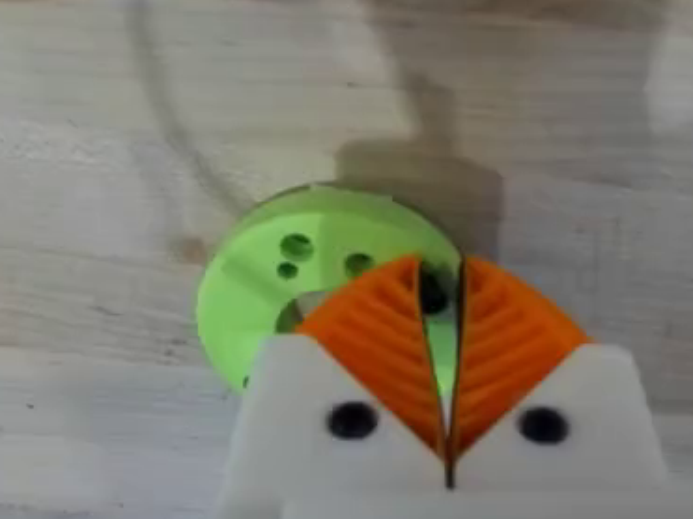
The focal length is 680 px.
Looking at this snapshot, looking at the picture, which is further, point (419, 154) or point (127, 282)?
point (127, 282)

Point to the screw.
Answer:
(432, 292)

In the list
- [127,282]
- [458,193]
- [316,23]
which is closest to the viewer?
[316,23]

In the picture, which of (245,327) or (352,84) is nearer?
(352,84)

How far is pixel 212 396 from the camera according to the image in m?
0.267

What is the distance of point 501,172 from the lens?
0.660 ft

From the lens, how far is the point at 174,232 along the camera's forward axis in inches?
9.01

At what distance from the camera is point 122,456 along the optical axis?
292 mm

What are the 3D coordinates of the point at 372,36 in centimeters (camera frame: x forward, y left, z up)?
(18.6, -0.7, 6.1)

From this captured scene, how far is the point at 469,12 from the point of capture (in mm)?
178

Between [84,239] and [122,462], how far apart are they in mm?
107

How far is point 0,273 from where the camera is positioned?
0.813 feet

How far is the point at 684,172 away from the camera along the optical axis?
0.193m

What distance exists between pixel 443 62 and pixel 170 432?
18.2 cm

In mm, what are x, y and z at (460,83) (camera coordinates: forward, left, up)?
(189, -32, 50)

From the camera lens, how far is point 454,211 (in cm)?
21.0

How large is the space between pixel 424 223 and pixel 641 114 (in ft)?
0.230

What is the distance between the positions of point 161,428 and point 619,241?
0.188 m
